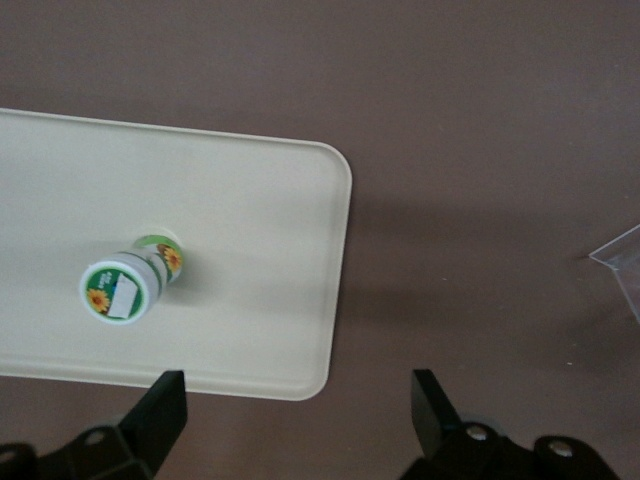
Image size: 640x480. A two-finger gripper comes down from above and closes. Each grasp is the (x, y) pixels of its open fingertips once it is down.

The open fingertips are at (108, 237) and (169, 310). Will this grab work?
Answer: Yes

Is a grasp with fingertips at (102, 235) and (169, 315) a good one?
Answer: Yes

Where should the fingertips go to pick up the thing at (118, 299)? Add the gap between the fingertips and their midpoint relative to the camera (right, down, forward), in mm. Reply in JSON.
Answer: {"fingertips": [[98, 245], [162, 313]], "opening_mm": 77, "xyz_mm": [-163, 34, 324]}

